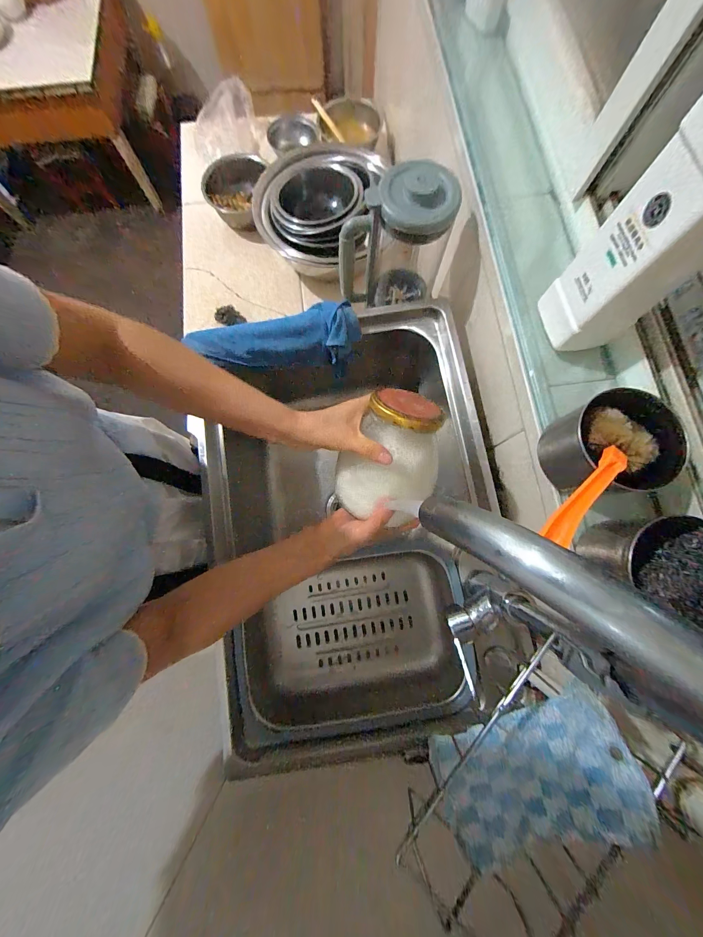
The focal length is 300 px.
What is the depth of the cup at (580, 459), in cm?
31.2
